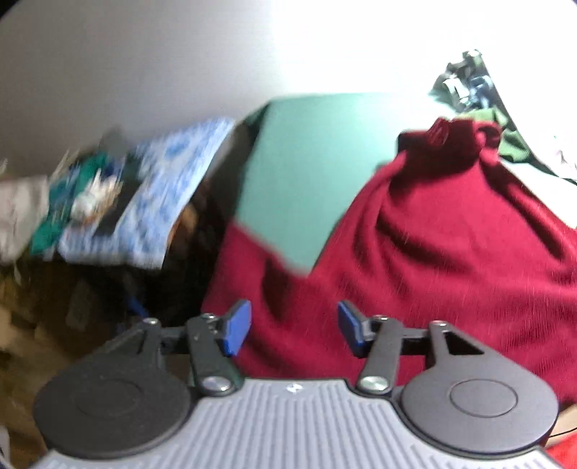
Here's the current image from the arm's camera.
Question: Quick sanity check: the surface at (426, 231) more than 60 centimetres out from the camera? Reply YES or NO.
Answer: NO

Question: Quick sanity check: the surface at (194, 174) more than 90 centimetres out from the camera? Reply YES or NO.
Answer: NO

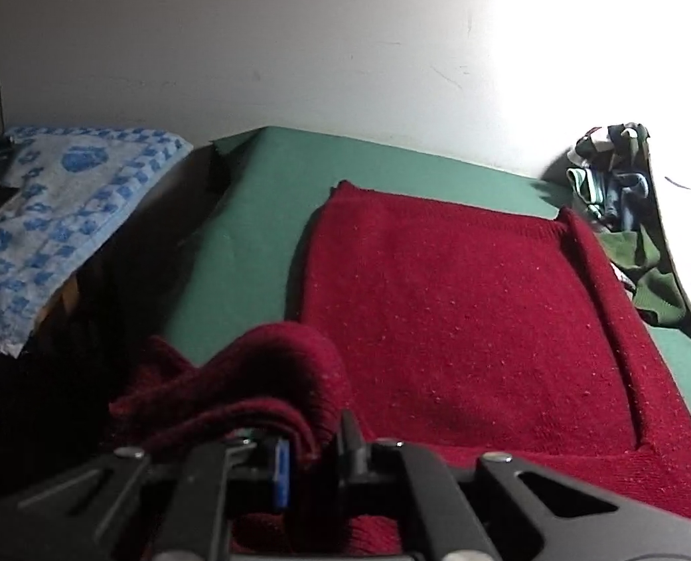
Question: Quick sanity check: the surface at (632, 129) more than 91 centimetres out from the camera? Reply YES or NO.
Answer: NO

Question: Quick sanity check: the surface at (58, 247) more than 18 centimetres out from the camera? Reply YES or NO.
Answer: YES

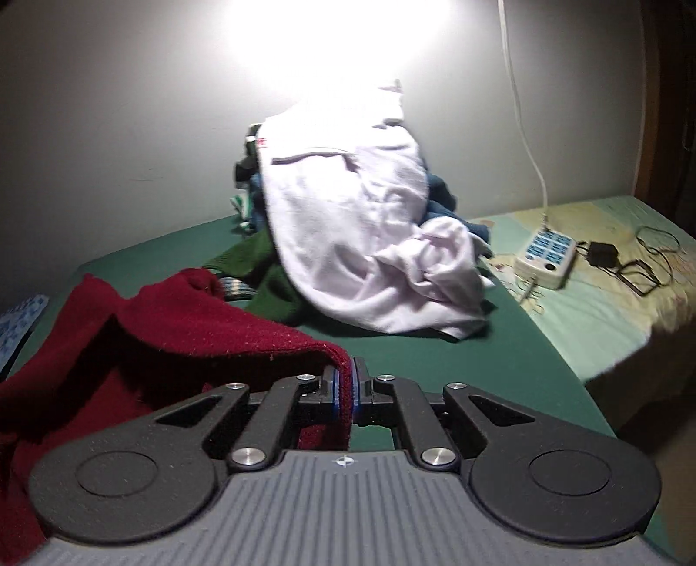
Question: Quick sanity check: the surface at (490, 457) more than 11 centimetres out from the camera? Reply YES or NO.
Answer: NO

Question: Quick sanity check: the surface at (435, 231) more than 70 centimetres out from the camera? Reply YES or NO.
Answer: NO

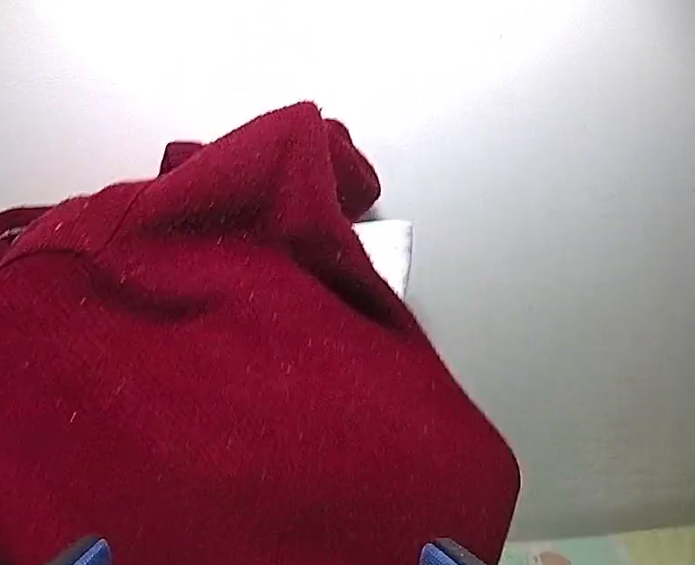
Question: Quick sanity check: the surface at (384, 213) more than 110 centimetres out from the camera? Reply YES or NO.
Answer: NO

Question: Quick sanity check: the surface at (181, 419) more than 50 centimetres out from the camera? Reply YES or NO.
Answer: NO

